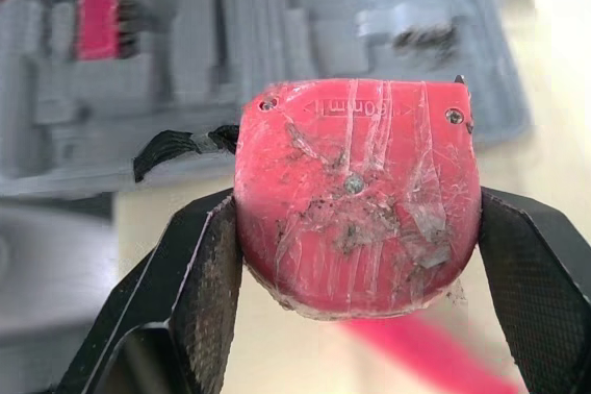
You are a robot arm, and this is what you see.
Looking at this photo, what's the depth of the red tape measure near (356, 196)? 8.7 cm
Any idea how wide the red tape measure near (356, 196) is? 5.5 cm
